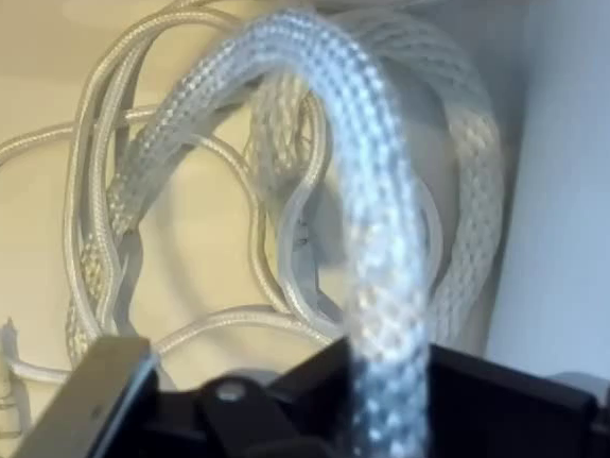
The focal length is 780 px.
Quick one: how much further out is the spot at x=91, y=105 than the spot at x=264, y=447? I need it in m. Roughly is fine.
My estimate is 0.22 m.
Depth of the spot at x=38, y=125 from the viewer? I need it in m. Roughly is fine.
The camera is 0.34 m from the spot at x=38, y=125.
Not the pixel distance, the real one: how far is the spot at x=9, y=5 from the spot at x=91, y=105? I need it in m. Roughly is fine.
Best guess: 0.06 m.
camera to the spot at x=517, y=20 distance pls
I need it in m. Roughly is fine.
Approximately 0.32 m.
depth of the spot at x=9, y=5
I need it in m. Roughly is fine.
Its depth is about 0.33 m.
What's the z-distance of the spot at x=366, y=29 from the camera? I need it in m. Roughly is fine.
Approximately 0.32 m.
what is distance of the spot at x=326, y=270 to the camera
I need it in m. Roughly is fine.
Maybe 0.33 m.
